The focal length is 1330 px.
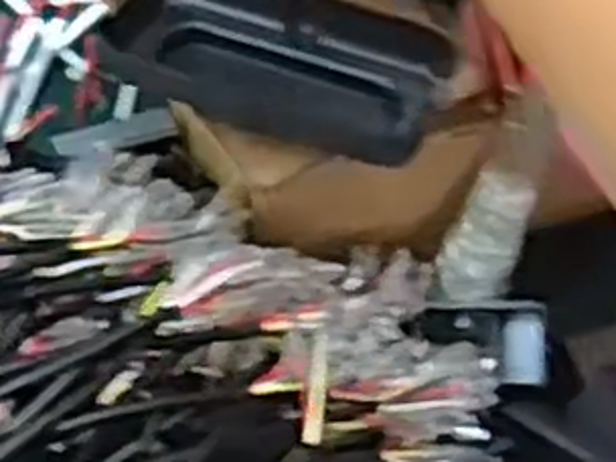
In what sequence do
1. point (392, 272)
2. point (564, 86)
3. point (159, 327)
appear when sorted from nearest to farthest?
point (564, 86), point (159, 327), point (392, 272)

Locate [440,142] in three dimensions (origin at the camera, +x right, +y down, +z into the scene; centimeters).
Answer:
(4.4, -2.9, 44.2)

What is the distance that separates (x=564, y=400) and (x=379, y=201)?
9.0 cm

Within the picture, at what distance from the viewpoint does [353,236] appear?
463 mm

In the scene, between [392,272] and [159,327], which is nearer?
[159,327]

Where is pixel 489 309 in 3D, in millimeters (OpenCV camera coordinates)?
(64, 27, 474)

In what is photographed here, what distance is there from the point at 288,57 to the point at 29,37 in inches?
7.43

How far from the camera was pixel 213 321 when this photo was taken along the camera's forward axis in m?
0.395

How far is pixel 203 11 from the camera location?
0.442 metres

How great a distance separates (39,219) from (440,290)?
147 mm

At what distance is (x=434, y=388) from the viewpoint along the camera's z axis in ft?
1.365

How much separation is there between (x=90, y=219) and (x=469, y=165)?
12.8 centimetres

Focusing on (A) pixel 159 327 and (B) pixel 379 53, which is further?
(B) pixel 379 53

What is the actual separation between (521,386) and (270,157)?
121 mm

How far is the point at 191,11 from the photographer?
442 mm

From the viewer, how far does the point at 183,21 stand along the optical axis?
1.449ft

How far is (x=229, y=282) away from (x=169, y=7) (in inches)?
4.15

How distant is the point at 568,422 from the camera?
0.445 m

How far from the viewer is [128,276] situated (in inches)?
16.20

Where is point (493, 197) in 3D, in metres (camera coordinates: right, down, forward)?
(0.065, -0.012, 0.466)

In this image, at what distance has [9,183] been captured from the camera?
44.2 cm

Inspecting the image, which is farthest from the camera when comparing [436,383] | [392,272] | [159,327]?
[392,272]

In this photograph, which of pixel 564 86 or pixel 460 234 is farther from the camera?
pixel 460 234
